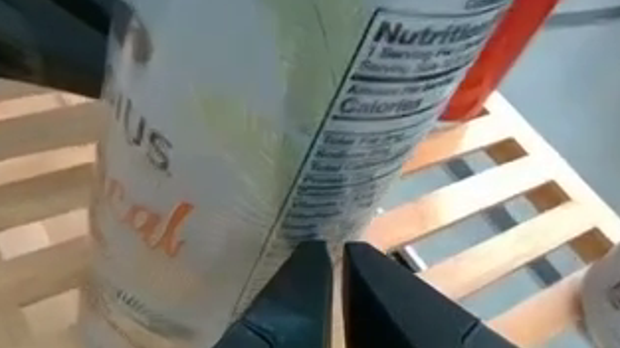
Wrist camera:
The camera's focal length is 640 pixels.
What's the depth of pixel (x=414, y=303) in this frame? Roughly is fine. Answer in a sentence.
The distance between the lens and pixel (x=414, y=303) is 81 millimeters.
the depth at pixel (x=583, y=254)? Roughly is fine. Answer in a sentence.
Looking through the camera, pixel (x=583, y=254) is about 264 millimeters away.
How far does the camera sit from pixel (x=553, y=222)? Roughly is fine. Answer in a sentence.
Along the camera's viewing axis, pixel (x=553, y=222) is 270 millimeters out.
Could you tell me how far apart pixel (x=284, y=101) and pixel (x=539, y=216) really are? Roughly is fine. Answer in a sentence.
From pixel (x=284, y=101) to pixel (x=539, y=216) it is 212 millimeters.
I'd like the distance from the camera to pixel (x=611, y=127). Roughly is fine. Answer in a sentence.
The camera is separated from pixel (x=611, y=127) by 2222 millimeters.
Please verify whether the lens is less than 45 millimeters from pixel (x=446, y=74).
Nope.
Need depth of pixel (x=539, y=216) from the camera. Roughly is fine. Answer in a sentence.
From the viewpoint of this photo, pixel (x=539, y=216) is 271 millimeters away.
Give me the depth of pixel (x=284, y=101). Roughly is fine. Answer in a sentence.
The camera's distance to pixel (x=284, y=101) comes out to 85 millimeters.
